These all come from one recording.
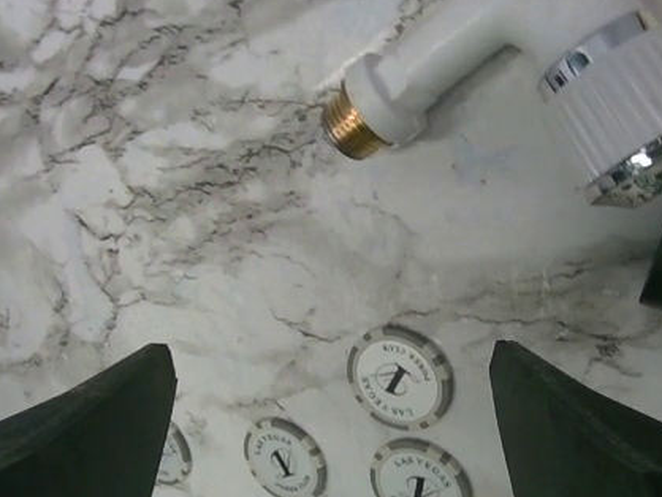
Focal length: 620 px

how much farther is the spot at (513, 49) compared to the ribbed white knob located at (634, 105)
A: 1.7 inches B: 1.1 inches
A
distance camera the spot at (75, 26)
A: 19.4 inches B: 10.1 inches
B
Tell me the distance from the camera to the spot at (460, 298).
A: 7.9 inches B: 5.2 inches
A
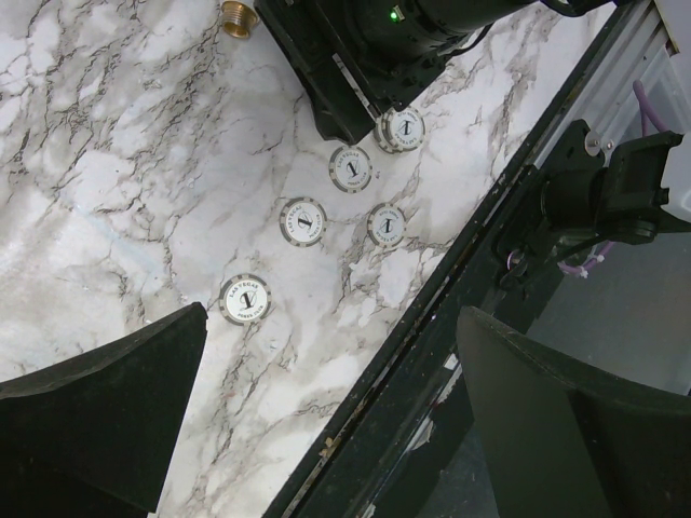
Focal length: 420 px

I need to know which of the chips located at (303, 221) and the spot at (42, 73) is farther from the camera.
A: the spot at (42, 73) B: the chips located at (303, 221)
B
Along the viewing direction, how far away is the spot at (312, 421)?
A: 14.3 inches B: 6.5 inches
A
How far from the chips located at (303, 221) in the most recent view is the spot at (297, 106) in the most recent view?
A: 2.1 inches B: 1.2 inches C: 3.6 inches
C
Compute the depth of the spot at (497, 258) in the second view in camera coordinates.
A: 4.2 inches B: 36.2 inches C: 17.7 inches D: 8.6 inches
C
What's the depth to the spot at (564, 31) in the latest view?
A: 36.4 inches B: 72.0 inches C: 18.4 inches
C
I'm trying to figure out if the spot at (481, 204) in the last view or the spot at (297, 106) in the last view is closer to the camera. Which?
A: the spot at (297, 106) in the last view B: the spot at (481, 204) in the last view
A
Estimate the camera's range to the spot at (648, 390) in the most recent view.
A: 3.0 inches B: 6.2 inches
A
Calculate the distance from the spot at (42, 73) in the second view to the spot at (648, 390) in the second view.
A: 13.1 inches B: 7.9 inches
A
